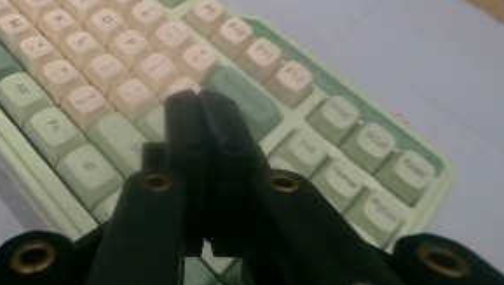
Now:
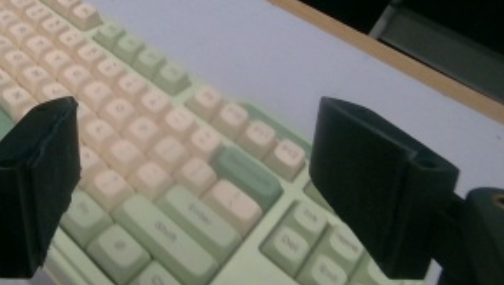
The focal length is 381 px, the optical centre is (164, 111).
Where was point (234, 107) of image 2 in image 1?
[237, 22]
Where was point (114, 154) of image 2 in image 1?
[94, 69]
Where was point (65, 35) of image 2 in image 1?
out of view
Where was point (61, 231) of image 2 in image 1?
[31, 148]
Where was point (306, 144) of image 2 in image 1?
[317, 67]
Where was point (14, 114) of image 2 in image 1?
out of view
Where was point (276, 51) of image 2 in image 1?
out of view
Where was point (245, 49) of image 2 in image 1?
out of view
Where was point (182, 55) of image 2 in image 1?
out of view
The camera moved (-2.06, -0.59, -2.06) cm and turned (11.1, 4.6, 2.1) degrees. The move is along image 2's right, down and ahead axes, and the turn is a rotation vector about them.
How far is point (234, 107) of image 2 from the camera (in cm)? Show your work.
In image 1: (237, 22)
Lens distortion: small
With the camera's turn undone = (237, 22) rotated by (-11.1, -4.6, -2.1) degrees = (202, 96)
Parallax in x = 202 − 234 = -32 px
Pixels from centre = 202 − 164 = 38 px
Depth = (focal length × move right − pixels from centre × move ahead) / parallax = (381 × (-2.06) − 38 × (-2.06)) / (-32) = (-784.86 − (-78.28)) / (-32) = -706.58 / (-32) = 22.1 cm
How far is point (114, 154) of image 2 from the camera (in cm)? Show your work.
In image 1: (94, 69)
Lens distortion: small
With the camera's turn undone = (94, 69) rotated by (-11.1, -4.6, -2.1) degrees = (62, 146)
Parallax in x = 62 − 114 = -52 px
Pixels from centre = 62 − 164 = -102 px
Depth = (focal length × move right − pixels from centre × move ahead) / parallax = (381 × (-2.06) − (-102) × (-2.06)) / (-52) = (-784.86 − 210.12) / (-52) = -994.98 / (-52) = 19.1 cm
